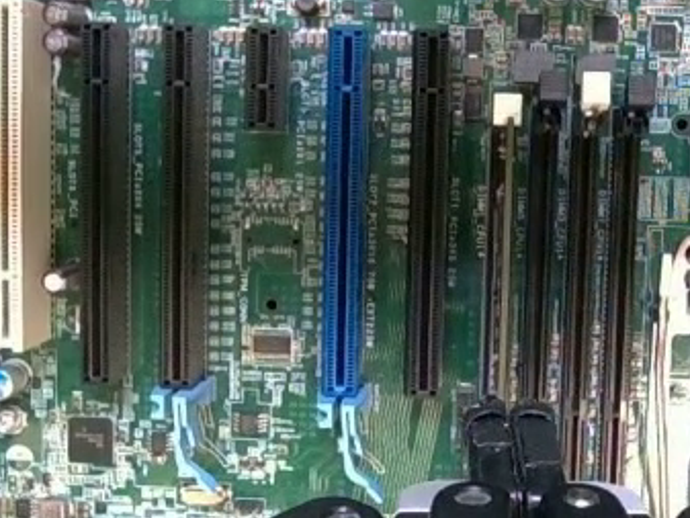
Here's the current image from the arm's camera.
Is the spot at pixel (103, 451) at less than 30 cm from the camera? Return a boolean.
True
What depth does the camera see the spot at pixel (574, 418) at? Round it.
Looks like 20 cm.
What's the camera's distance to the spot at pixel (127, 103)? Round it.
Estimated at 21 cm.
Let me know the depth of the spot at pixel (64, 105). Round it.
21 cm from the camera.
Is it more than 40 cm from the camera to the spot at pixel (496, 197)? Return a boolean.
False
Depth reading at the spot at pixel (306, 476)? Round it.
22 cm or so.
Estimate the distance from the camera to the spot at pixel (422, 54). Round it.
The spot at pixel (422, 54) sits about 19 cm away.
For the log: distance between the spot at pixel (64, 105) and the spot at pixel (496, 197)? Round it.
The distance is about 11 cm.
